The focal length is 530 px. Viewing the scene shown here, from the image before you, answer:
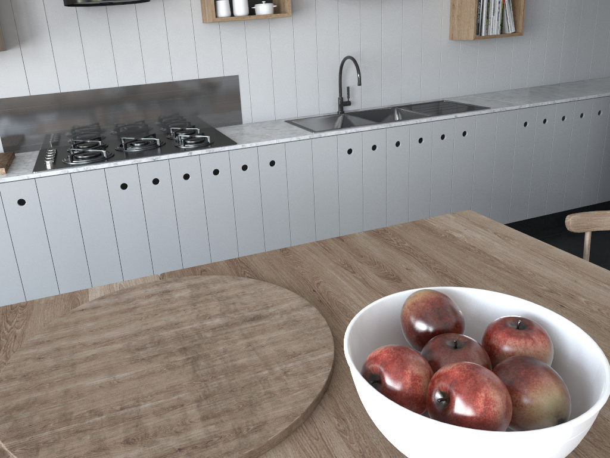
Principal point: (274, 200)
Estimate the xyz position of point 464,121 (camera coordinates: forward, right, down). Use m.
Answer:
(3.12, 1.12, -0.47)

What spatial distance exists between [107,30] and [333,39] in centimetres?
135

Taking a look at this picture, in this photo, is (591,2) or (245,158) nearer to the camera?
(245,158)

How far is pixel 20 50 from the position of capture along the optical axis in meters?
2.74

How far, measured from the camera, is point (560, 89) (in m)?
3.74

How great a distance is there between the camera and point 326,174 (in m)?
2.90

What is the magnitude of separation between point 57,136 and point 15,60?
0.44 meters

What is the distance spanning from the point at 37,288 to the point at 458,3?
3.03 meters

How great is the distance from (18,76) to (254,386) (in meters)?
2.52

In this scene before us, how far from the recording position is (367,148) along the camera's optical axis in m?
2.95

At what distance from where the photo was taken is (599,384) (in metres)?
0.62

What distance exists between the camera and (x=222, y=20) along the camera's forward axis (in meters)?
2.81

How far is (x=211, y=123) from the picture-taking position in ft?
10.5

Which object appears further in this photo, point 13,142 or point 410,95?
point 410,95

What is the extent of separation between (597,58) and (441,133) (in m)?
1.93

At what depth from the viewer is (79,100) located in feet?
9.52

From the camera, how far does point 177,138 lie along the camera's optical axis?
2.91 meters

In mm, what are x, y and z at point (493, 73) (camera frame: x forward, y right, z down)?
(3781, 1570, -916)

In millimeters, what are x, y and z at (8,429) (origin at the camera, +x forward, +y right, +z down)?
(791, -399, 344)

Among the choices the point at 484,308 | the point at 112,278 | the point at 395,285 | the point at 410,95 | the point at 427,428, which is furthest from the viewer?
the point at 410,95

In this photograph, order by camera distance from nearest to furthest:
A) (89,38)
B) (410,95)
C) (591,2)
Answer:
(89,38) → (410,95) → (591,2)

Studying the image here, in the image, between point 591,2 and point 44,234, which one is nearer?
point 44,234

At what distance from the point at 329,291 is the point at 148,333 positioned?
0.40m
